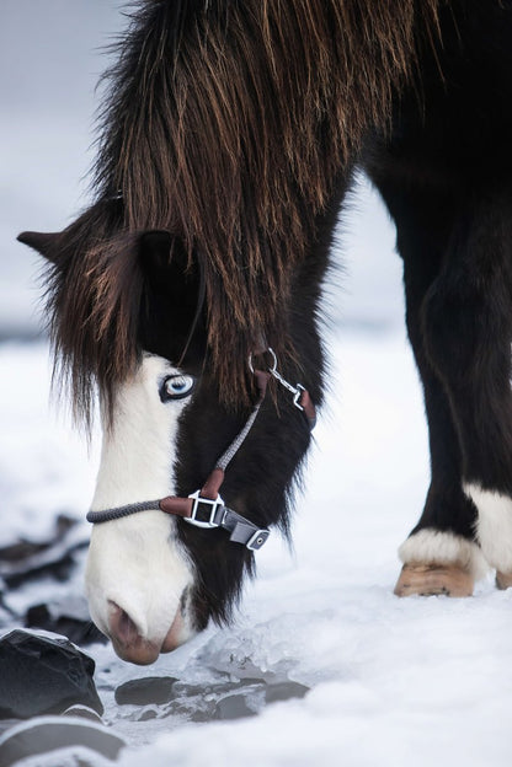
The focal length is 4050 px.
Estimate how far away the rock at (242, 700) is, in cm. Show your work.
Opposite edges: (214, 709), (264, 698)
Actual size ≈ 6.4 cm
Apparent size = sqrt((264 - 214)^2 + (709 - 698)^2) = 51 px
Depth = focal length * actual size / apparent size = 4050 * 6.4 / 51 = 508.2 cm
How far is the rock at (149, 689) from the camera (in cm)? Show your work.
Opposite edges: (114, 693), (174, 689)
Actual size ≈ 7.6 cm
Apparent size = sqrt((174 - 114)^2 + (693 - 689)^2) = 60 px
Depth = focal length * actual size / apparent size = 4050 * 7.6 / 60 = 513.0 cm
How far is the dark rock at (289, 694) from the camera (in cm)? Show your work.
Opposite edges: (264, 695), (309, 687)
Actual size ≈ 5.7 cm
Apparent size = sqrt((309 - 264)^2 + (695 - 687)^2) = 46 px
Depth = focal length * actual size / apparent size = 4050 * 5.7 / 46 = 501.8 cm
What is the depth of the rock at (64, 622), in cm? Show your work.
Opposite edges: (25, 611), (105, 640)
Actual size ≈ 11.6 cm
Apparent size = sqrt((105 - 25)^2 + (640 - 611)^2) = 85 px
Depth = focal length * actual size / apparent size = 4050 * 11.6 / 85 = 552.7 cm
